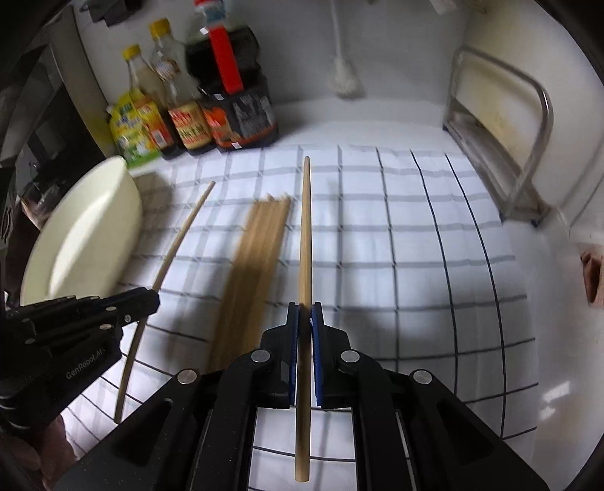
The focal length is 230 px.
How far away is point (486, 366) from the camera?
12.2 cm

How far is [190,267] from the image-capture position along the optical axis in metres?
0.217

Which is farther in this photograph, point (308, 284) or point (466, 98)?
point (466, 98)

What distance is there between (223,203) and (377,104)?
0.950ft

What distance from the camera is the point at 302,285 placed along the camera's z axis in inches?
5.18

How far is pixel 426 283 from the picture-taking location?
17.2 cm

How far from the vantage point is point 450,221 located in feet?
0.635

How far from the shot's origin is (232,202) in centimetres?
25.7

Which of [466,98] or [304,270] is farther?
[466,98]

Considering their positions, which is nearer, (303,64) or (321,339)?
(321,339)

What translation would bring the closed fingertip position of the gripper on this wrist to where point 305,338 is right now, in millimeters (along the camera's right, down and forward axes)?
(0, 2, -21)

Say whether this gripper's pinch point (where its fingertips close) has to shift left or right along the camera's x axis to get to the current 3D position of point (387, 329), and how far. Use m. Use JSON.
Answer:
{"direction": "right", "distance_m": 0.062}

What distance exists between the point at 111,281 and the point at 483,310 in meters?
0.379

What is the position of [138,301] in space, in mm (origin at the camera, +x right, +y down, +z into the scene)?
(-114, 31, 130)

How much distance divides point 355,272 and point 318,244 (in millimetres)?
44

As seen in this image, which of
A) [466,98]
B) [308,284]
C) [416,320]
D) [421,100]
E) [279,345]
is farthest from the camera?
[421,100]

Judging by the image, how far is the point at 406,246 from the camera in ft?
0.634

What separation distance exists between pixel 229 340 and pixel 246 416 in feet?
0.435

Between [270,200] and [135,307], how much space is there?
0.567 ft

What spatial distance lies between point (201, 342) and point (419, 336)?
0.175m

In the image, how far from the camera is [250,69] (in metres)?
0.222

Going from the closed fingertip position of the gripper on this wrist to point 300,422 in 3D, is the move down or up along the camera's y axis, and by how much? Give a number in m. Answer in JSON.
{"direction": "down", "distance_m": 0.038}

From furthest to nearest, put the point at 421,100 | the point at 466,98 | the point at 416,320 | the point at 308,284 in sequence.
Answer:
the point at 421,100 > the point at 466,98 > the point at 416,320 > the point at 308,284

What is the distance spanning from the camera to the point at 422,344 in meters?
0.148

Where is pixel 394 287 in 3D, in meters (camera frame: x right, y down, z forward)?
(0.073, 0.024, 0.177)

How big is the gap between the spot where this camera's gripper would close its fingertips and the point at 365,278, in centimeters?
7.8

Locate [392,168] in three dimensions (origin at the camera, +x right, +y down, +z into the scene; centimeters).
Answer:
(10.3, -10.3, 23.9)
